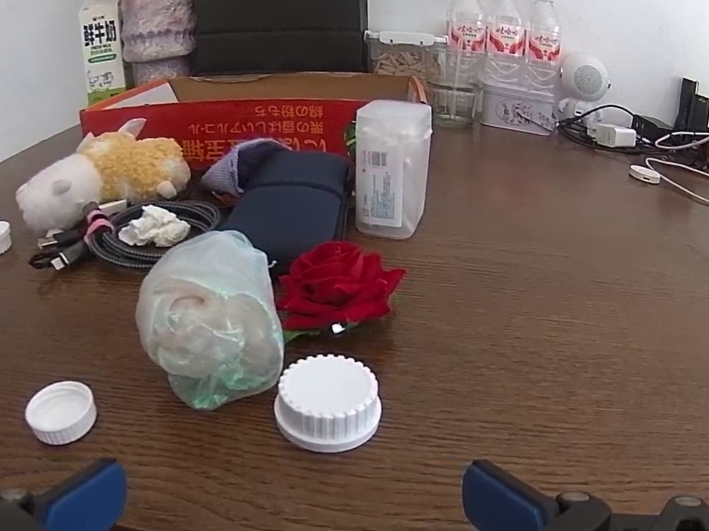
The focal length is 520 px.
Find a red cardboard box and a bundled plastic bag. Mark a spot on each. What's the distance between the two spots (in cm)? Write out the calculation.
Red cardboard box: pixel (219, 126), depth: about 43.3 cm
Bundled plastic bag: pixel (212, 318), depth: about 19.0 cm
Gap across the image: about 18.6 cm
Depth gap = 43.3 - 19.0 = 24.3 cm
Distance = sqrt(gap across the image^2 + depth gap^2) = sqrt(18.6^2 + 24.3^2) = 30.6 cm
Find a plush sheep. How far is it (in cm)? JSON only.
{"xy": [107, 179], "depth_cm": 36.7}
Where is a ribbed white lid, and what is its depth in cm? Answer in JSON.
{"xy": [327, 404], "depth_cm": 18.7}
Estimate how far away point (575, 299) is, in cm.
27.4
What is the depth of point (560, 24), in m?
0.647
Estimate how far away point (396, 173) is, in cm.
30.9
